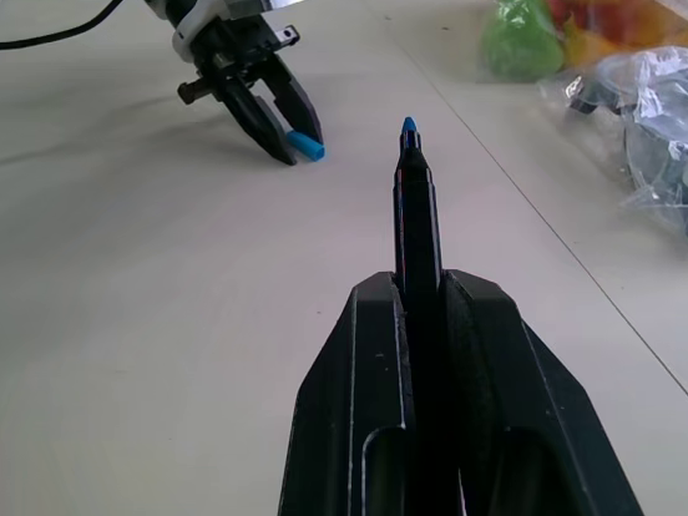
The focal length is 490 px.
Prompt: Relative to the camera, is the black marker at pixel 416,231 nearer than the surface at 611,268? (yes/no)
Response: Yes

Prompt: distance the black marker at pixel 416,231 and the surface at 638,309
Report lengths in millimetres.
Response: 260 millimetres

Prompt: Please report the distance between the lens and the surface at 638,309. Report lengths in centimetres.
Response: 29.5 centimetres

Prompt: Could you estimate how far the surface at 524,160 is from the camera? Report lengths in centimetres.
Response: 40.0 centimetres

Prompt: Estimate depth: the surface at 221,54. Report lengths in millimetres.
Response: 343 millimetres

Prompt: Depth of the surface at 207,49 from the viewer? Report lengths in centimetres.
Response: 34.4 centimetres

